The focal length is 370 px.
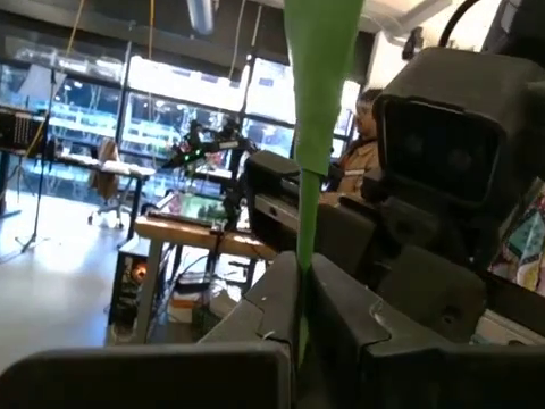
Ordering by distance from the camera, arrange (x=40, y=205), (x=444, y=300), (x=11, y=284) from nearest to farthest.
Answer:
(x=444, y=300)
(x=11, y=284)
(x=40, y=205)

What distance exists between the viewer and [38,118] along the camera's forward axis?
129.47 inches

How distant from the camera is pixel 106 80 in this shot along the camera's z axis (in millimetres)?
4034

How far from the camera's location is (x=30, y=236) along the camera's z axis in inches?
131.79

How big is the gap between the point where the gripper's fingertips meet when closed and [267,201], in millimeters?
78

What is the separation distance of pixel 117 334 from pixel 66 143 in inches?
97.59

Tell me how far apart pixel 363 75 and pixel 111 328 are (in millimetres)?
4107

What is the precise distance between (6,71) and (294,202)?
487.2 cm

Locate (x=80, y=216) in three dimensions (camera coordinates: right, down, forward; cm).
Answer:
(-210.0, 13.1, 396.5)

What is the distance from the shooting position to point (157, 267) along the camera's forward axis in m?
1.547

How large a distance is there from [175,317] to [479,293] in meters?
2.067

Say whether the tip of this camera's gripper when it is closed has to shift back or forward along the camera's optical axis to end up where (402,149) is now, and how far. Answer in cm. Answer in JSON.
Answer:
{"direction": "forward", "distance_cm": 3.3}

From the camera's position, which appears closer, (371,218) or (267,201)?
(371,218)

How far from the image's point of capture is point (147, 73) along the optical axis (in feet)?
13.456

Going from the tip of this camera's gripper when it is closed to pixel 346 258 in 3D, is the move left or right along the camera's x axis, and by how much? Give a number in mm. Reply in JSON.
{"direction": "right", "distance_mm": 21}

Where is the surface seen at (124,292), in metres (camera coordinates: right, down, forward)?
(-0.914, 0.543, 2.243)

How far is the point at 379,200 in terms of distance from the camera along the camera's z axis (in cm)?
16.0

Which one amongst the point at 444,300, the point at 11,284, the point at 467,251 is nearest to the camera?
the point at 444,300

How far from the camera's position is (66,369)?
1.37 inches

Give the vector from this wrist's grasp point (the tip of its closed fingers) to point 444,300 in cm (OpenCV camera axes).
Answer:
(5.0, 1.3, 1.5)

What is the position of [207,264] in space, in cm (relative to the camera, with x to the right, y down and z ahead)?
(-47.4, 43.2, 265.6)

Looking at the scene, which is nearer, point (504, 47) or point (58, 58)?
point (504, 47)

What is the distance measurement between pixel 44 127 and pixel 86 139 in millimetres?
512

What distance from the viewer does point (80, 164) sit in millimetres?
3561

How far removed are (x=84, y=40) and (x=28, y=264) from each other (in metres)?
2.525

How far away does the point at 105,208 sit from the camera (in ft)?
12.565

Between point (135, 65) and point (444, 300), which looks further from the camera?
point (135, 65)
